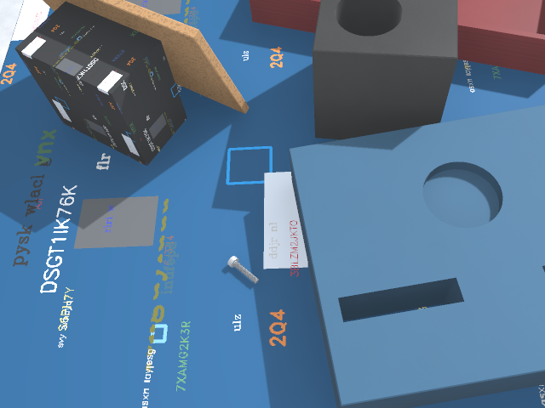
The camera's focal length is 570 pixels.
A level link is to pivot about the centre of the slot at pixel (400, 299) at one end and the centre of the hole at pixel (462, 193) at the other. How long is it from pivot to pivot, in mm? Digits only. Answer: 62
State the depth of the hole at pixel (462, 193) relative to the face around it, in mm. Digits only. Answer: 7
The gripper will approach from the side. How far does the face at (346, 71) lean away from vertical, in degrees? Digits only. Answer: 0
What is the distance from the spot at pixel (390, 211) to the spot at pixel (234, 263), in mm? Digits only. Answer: 83
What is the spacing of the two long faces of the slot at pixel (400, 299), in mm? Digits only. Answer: 11
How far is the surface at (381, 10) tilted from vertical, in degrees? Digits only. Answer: 0
